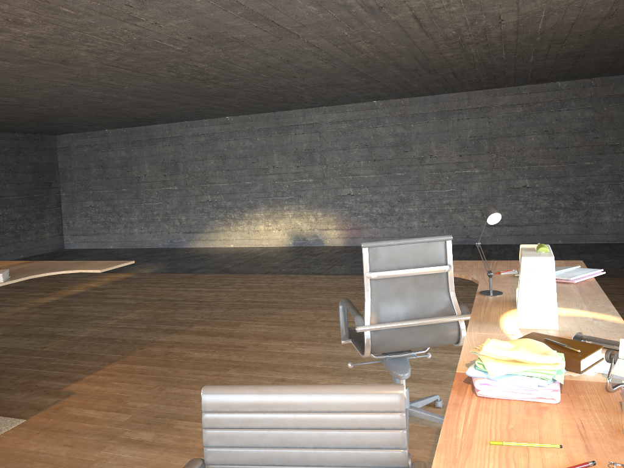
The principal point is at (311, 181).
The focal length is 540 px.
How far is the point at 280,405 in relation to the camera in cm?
125

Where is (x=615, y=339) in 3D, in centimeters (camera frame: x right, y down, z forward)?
(101, 52, 179)

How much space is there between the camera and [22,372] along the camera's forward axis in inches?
157

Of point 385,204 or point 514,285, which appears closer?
point 514,285

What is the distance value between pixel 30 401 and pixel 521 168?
303 inches

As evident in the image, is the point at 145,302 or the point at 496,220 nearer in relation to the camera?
the point at 496,220

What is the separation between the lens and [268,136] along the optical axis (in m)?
10.4

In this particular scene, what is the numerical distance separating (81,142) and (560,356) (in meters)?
12.1

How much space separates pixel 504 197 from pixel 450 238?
689cm

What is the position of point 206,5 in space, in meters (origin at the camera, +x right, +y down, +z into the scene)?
(-0.71, -1.19, 3.64)

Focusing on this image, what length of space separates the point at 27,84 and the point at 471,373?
19.7ft

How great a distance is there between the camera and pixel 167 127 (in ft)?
36.7

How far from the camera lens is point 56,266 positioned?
420cm

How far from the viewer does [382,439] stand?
1.21 metres

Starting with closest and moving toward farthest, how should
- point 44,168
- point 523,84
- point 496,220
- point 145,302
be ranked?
point 496,220 → point 145,302 → point 523,84 → point 44,168

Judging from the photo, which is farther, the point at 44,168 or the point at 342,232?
the point at 44,168

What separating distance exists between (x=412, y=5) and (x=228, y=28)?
143 centimetres

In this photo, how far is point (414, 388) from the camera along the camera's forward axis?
326 cm

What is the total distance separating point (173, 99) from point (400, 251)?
599cm

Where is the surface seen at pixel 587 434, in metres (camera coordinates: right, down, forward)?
(0.61, 0.56, 1.20)

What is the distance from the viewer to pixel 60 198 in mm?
12241

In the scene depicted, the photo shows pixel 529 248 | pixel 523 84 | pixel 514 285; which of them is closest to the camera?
pixel 529 248

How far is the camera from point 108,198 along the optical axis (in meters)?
11.8
